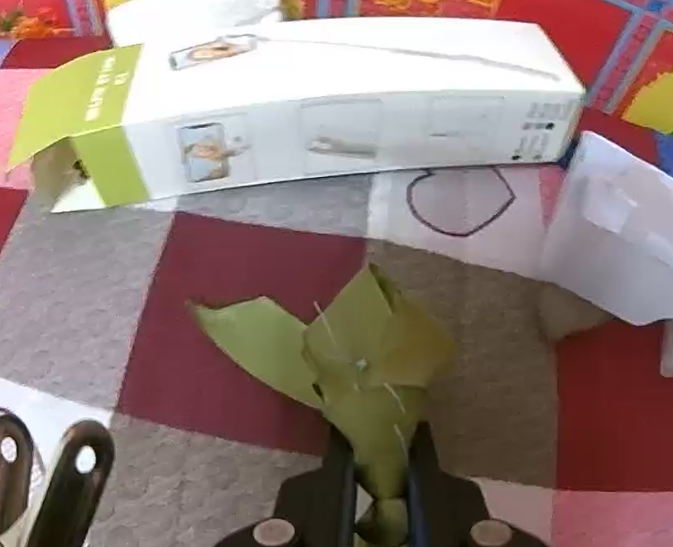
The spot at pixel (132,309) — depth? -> About 17 cm
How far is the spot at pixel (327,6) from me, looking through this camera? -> About 23 cm
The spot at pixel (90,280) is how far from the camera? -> About 17 cm
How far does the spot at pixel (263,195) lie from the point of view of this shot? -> About 19 cm
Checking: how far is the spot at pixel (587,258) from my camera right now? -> About 15 cm
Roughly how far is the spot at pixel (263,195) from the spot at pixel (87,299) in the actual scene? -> About 8 cm
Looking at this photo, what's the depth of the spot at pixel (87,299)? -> About 17 cm
